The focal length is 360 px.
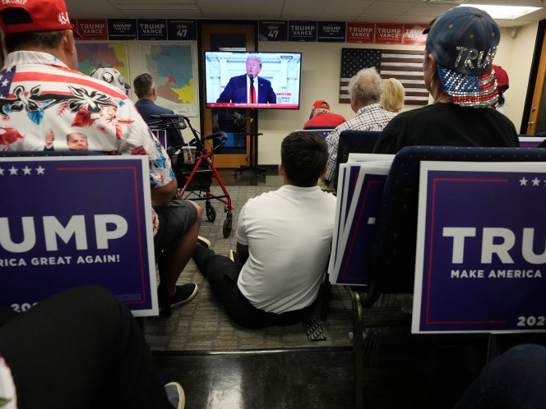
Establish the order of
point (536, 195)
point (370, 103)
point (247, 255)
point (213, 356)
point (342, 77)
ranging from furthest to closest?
1. point (342, 77)
2. point (370, 103)
3. point (247, 255)
4. point (213, 356)
5. point (536, 195)

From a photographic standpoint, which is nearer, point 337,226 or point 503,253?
point 503,253

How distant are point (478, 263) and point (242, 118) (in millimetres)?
5468

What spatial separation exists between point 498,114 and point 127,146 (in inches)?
48.1

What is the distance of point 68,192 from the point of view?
884mm

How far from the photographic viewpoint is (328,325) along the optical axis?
5.35 feet

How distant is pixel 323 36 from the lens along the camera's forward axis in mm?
5924

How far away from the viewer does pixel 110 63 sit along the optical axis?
5.92 metres

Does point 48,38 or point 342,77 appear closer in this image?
point 48,38

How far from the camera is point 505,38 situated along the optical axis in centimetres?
626

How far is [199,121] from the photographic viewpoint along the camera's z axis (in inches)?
243

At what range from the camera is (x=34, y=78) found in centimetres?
104

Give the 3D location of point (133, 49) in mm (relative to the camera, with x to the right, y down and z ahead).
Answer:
(-2270, -2516, 5879)

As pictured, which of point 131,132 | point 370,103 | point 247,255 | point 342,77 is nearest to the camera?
point 131,132

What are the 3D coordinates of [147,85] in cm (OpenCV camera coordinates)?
(-117, -110, 335)

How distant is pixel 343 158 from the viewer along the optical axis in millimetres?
2152

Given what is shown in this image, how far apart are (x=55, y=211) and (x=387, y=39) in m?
6.26

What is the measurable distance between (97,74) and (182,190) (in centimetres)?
128

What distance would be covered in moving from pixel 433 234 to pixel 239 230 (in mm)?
851

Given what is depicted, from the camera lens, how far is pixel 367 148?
2118 mm

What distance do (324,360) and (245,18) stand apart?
18.6 feet

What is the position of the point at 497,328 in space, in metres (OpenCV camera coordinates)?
(0.61, 0.34, 0.96)

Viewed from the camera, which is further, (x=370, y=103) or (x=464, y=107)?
(x=370, y=103)
